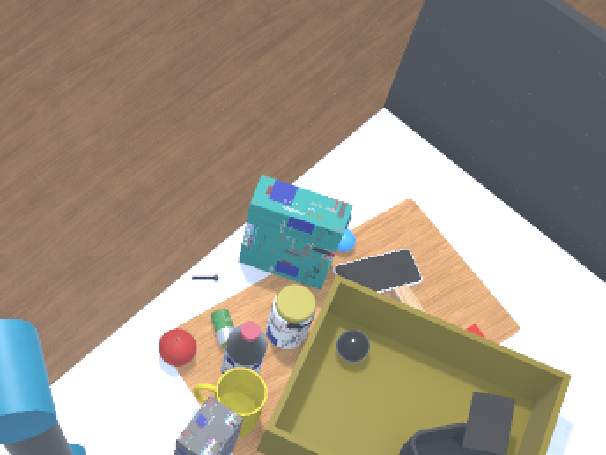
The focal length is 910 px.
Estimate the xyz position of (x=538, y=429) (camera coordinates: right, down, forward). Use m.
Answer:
(0.371, 0.325, 1.531)

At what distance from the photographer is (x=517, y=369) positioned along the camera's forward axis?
1.567m

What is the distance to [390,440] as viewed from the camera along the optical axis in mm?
1557

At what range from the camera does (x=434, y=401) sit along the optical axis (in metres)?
1.605

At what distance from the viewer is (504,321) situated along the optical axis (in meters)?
1.706

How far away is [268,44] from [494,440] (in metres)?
1.615

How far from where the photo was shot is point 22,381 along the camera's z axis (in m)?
0.833

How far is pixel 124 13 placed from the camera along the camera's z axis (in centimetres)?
275.0

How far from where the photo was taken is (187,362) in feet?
5.040

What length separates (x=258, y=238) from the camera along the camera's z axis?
1593 mm

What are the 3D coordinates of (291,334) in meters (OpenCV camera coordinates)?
(-0.019, 0.179, 1.550)

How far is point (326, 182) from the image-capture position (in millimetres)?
1797

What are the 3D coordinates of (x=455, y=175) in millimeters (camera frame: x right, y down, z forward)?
(285, -96, 1848)
